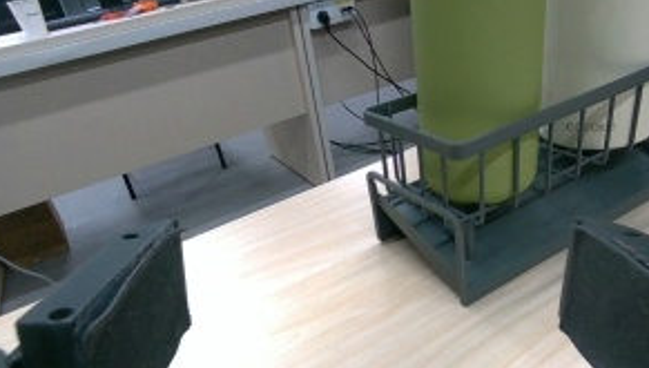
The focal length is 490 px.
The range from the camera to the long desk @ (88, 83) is 1374 millimetres.
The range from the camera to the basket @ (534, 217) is 320 millimetres.
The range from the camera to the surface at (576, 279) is 92 millimetres.
